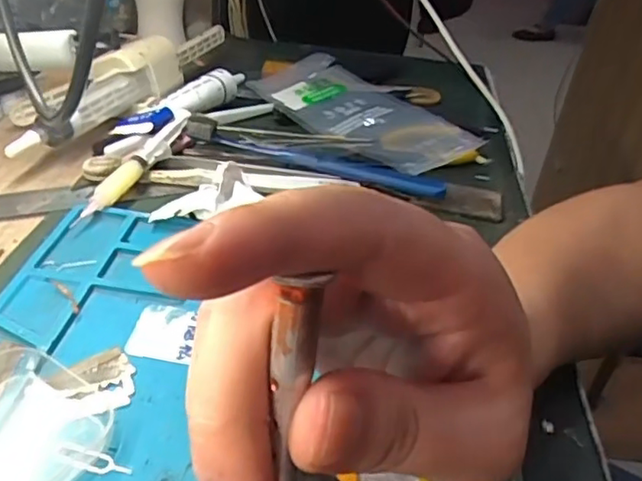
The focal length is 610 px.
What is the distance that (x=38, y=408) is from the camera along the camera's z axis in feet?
0.823

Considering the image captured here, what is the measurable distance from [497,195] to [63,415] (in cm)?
30.1

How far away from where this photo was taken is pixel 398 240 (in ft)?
0.408

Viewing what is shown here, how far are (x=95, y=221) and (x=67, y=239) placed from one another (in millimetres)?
27

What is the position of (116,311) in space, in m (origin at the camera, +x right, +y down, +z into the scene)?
(-0.102, 0.035, 0.303)

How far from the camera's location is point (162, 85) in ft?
1.564

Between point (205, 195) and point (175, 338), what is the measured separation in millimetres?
112

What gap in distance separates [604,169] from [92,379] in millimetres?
1007

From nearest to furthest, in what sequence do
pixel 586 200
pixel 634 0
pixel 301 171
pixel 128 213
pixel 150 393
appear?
pixel 150 393 < pixel 586 200 < pixel 128 213 < pixel 301 171 < pixel 634 0

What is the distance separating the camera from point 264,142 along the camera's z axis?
0.440 metres

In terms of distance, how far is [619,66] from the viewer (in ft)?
3.154

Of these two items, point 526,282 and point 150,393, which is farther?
point 150,393

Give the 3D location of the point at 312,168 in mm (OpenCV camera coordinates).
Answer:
(-6, -50, 416)

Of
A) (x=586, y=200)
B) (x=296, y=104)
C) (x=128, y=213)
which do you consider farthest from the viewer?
(x=296, y=104)

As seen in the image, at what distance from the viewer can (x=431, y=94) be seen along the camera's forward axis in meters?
0.542

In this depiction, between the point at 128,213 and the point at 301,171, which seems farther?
the point at 301,171

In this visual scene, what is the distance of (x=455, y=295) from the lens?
13.9 centimetres

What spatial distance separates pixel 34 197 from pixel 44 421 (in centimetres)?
18.1

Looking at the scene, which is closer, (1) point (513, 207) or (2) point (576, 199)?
(2) point (576, 199)

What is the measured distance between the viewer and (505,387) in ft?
0.515

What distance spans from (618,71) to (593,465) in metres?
0.864

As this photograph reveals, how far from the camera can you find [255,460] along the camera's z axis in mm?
122

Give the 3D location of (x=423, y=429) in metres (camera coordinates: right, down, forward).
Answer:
(0.023, 0.042, 0.141)
